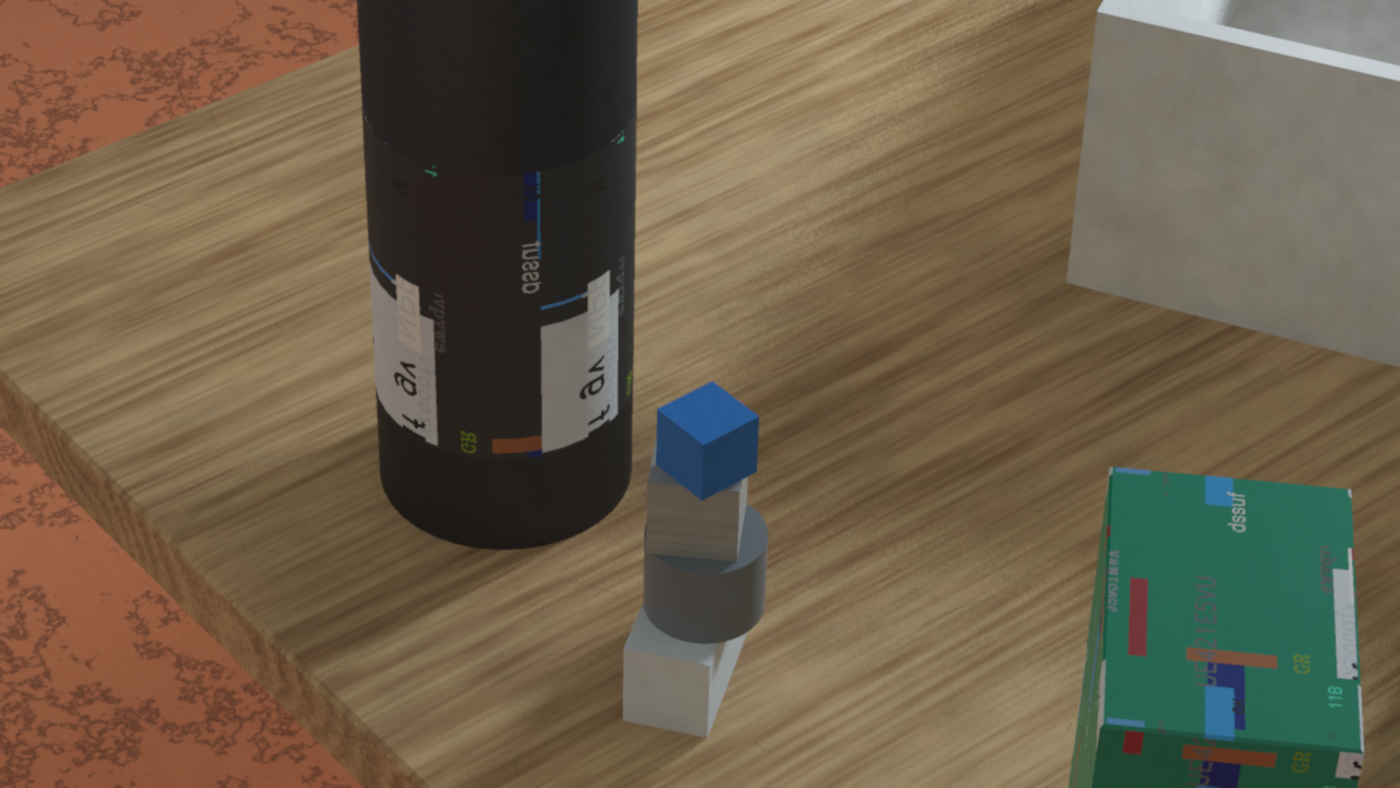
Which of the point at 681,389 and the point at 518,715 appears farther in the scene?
the point at 681,389

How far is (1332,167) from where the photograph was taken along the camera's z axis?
3.883ft

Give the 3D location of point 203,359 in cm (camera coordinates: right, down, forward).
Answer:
(-18.0, -1.3, 121.0)

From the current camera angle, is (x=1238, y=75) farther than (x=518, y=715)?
Yes

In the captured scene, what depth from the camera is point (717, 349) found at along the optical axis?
1222 millimetres

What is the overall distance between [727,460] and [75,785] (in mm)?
1075

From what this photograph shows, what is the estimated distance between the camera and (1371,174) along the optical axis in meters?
1.179

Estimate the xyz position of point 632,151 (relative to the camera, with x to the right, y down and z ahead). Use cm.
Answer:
(-2.2, -7.8, 107.2)

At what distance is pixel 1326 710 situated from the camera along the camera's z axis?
32.46 inches

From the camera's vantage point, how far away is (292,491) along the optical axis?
3.787 feet

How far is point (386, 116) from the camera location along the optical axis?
1.041 meters

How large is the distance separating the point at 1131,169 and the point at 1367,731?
245 mm

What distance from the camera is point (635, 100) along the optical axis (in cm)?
106.6

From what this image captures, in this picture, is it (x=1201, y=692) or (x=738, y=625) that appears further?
(x=738, y=625)

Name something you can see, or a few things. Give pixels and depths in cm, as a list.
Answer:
- cube [707,440]: 100.6 cm

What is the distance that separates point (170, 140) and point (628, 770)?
39.1 cm

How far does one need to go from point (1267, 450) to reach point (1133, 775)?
37.5cm

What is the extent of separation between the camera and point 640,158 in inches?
51.81
